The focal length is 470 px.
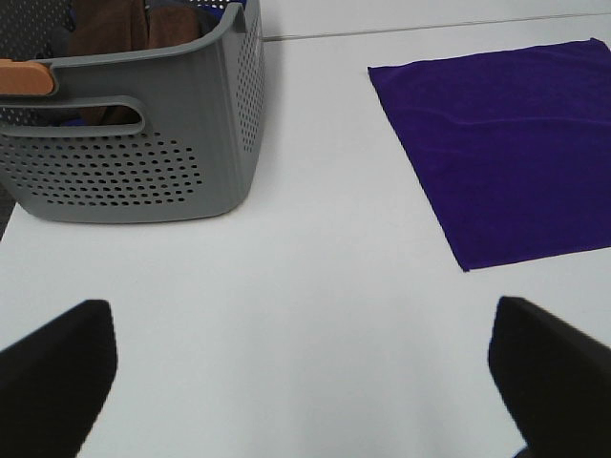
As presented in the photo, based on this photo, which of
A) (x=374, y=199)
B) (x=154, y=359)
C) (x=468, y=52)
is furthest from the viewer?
(x=468, y=52)

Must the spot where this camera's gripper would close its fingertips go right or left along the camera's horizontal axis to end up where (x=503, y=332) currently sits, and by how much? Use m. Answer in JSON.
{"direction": "right", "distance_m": 0.049}

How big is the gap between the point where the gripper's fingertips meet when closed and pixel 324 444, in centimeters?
24.8

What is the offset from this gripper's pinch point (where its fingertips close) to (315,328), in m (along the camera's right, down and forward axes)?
(0.010, 0.067, 0.265)

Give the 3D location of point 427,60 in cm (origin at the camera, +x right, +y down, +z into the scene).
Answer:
(16.5, -19.7, 63.2)

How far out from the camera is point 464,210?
46.2 centimetres

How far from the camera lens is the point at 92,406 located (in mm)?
108

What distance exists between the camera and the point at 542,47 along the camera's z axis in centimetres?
64.0

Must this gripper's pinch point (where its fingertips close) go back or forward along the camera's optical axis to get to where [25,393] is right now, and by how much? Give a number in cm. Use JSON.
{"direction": "back", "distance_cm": 3.7}

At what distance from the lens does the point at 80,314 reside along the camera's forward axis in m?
0.105

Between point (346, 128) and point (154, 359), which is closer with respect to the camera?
point (154, 359)

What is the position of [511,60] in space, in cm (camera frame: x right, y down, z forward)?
(27.2, -19.4, 62.3)

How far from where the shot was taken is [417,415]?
34.0 cm

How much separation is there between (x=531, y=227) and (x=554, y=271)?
0.161ft

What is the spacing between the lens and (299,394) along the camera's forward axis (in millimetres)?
352

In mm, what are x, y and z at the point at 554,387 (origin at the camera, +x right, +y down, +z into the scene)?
(50, 36, 96)

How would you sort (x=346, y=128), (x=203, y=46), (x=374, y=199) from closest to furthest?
1. (x=203, y=46)
2. (x=374, y=199)
3. (x=346, y=128)

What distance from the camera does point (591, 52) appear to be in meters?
0.632

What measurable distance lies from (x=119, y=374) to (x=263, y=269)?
14.2 centimetres

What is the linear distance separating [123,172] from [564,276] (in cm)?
39.2

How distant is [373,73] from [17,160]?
42.0cm

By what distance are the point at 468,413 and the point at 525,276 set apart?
13.6 cm

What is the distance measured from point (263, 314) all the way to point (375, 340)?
95mm

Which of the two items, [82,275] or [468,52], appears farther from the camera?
[468,52]

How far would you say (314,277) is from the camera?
419mm

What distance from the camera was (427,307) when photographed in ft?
1.296

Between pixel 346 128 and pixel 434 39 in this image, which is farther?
pixel 434 39
